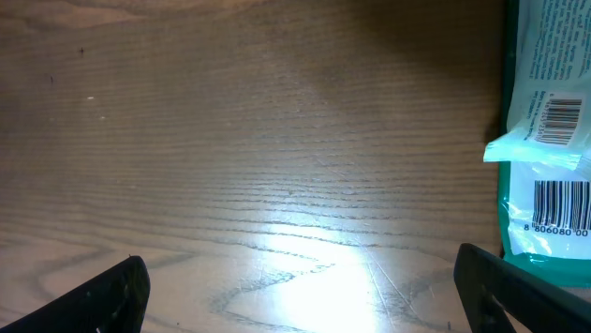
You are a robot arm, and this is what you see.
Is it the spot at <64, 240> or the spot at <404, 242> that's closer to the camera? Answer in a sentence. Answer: It looks like the spot at <404, 242> is nearer.
